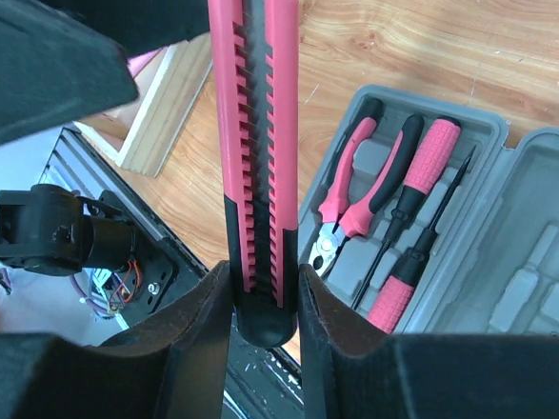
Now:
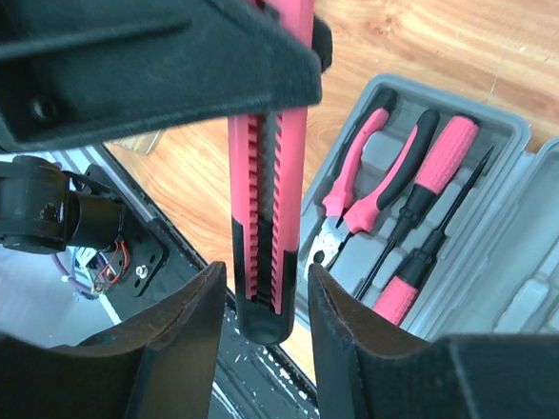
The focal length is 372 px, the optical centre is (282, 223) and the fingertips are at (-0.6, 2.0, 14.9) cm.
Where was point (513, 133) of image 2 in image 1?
[492, 131]
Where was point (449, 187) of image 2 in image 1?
[436, 186]
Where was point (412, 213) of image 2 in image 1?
[403, 214]
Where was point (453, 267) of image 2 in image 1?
[445, 262]
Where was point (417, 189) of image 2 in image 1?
[407, 191]
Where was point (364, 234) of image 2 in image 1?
[359, 238]
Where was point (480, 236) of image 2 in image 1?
[468, 231]
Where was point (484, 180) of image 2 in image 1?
[468, 177]
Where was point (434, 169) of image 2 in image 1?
[421, 171]
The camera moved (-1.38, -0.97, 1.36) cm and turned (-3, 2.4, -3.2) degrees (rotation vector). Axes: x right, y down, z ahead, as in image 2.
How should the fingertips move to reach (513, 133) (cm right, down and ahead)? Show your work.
Match in image 1: (492, 131)
Lens distortion: small
Corrected for the turn = (492, 131) rotated by (3, -2.4, 3.2) degrees = (480, 124)
Shift in x = 480 − 513 = -33 px
Pixels from centre = 480 − 282 = 198 px
Depth = (focal length × move right − pixels from centre × move ahead) / shift = (372 × (-1.38) − 198 × 1.36) / (-33) = (-513.36 − 269.28) / (-33) = -782.64 / (-33) = 23.7 cm
Right of the camera ≈ 15.0 cm
Down from the camera ≈ -5.8 cm
From the fingertips = (right, down, depth) − fingertips = (15.0, -5.8, 23.7) − (-0.6, 2.0, 14.9) = (15.6, -7.8, 8.8) cm
Between the fingers? no
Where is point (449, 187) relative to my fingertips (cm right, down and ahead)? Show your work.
Match in image 1: (436, 186)
Lens distortion: small
Corrected for the turn = (436, 186) rotated by (3, -2.4, 3.2) degrees = (421, 175)
Shift in x = 421 − 449 = -28 px
Pixels from centre = 421 − 282 = 139 px
Depth = (focal length × move right − pixels from centre × move ahead) / shift = (372 × (-1.38) − 139 × 1.36) / (-28) = (-513.36 − 189.04) / (-28) = -702.4 / (-28) = 25.1 cm
Right of the camera = (x − centre x) × depth / focal length = (449 − 282) × 25.1 / 372 = 11.3 cm
Down from the camera = (y − centre y) × depth / focal length = (187 − 223) × 25.1 / 372 = -2.4 cm
From the fingertips = (right, down, depth) − fingertips = (11.3, -2.4, 25.1) − (-0.6, 2.0, 14.9) = (11.9, -4.4, 10.2) cm
Between the fingers? no
